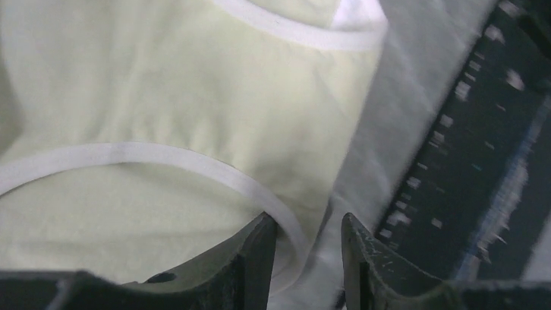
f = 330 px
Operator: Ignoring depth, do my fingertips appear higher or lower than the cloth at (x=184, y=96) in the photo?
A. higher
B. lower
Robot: B.
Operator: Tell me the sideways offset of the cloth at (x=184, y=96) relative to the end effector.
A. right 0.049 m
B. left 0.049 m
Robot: B.
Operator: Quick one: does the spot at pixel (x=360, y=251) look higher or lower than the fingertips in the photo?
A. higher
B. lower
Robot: B.
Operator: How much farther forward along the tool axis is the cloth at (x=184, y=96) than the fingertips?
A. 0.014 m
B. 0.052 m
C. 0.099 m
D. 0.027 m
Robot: D.
